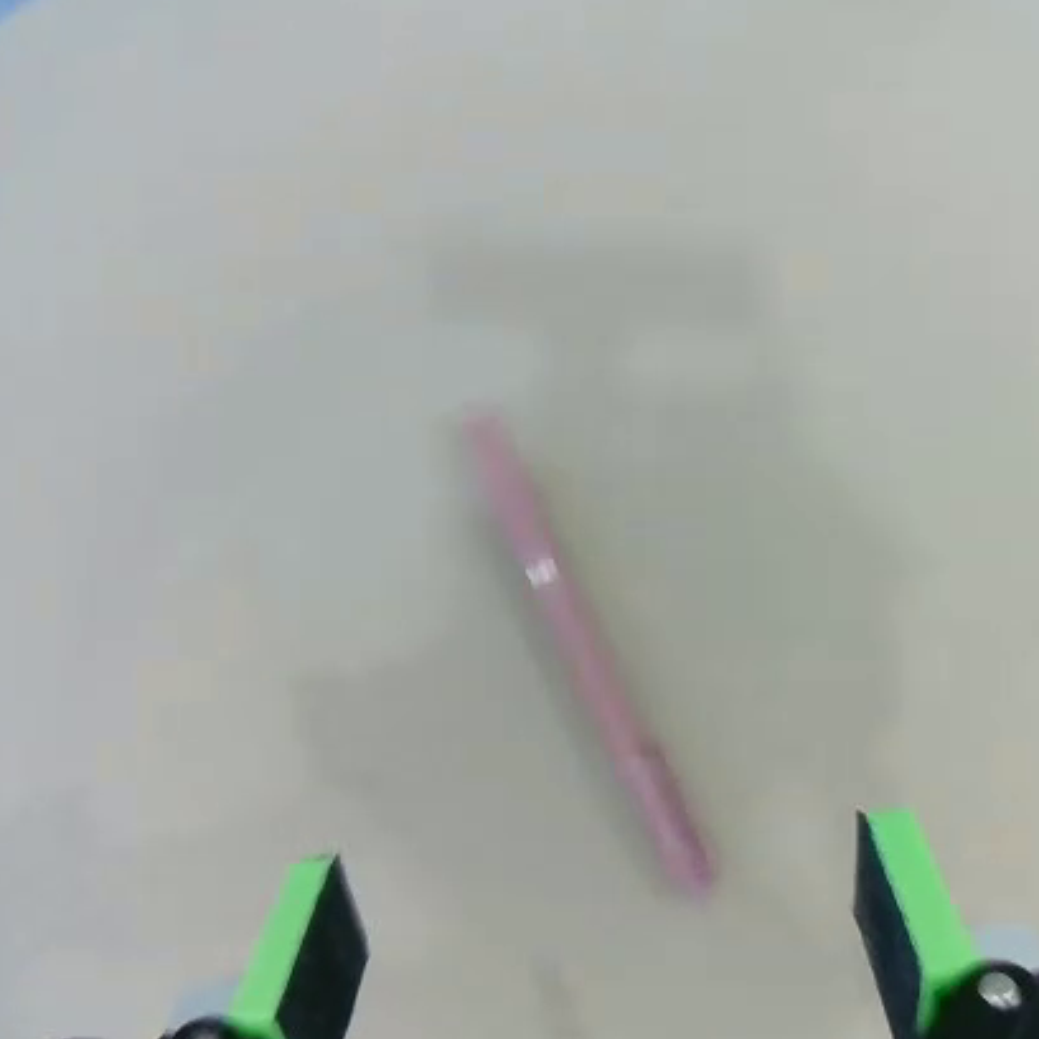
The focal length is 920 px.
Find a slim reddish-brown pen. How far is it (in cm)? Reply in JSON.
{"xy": [643, 770], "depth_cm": 24.2}
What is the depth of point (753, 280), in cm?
22.1
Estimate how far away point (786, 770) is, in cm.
24.3
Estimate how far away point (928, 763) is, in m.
0.241
